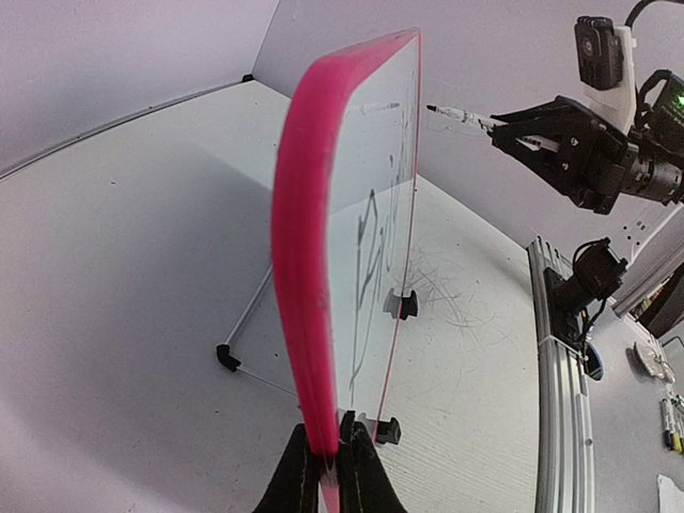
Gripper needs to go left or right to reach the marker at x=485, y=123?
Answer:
Right.
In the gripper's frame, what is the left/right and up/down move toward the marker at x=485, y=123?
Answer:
Right 11 cm; up 7 cm.
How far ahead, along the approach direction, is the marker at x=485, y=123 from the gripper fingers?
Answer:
19 cm.
